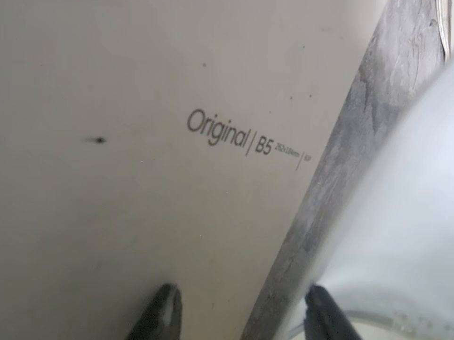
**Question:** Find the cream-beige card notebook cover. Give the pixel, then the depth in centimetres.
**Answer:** <46, 54>, 5 cm

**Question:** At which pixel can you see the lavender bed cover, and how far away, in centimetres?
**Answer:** no lavender bed cover in this image

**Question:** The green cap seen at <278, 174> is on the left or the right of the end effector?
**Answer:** not found

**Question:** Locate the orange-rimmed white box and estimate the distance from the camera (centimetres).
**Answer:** not in frame

